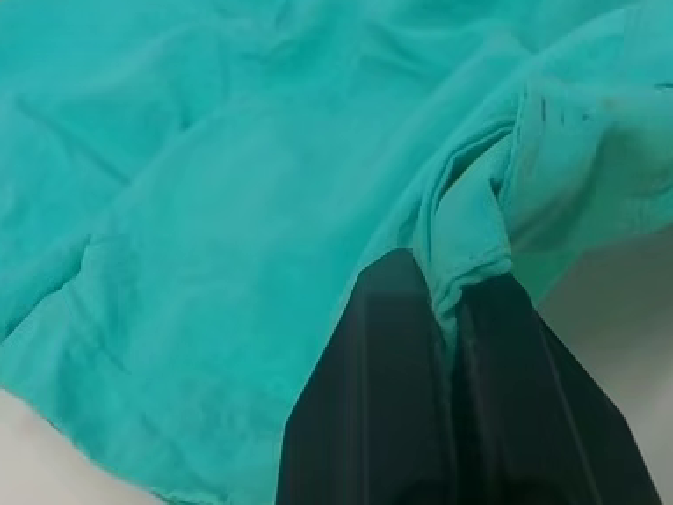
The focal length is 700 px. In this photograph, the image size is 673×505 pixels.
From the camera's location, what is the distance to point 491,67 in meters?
0.23

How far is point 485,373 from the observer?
66 mm

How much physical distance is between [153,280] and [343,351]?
156mm

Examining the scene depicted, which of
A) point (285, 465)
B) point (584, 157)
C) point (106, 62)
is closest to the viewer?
point (285, 465)

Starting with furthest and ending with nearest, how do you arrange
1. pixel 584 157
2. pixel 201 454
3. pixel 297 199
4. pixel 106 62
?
pixel 106 62
pixel 297 199
pixel 201 454
pixel 584 157

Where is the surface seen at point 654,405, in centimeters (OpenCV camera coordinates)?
(7.8, 3.8, 16.9)

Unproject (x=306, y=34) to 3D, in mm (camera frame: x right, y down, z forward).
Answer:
(-12, -89, 279)

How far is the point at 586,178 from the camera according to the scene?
0.289ft

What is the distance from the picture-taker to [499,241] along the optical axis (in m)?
0.08

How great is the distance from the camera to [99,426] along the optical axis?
18.4cm

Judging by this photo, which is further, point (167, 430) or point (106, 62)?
point (106, 62)

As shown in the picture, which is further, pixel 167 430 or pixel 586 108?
pixel 167 430

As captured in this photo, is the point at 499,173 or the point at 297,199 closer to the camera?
the point at 499,173

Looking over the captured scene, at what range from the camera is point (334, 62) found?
0.27 metres

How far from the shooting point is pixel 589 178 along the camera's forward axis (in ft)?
0.29

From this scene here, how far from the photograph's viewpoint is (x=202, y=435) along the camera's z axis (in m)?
0.17

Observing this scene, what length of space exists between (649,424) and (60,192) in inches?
8.60

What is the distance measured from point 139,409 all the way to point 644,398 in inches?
5.01

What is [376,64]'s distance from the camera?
0.854 feet

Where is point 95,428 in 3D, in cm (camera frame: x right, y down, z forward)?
(-6.2, 4.5, 18.4)

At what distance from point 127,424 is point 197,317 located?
0.03 metres

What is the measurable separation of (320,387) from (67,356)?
0.497 ft
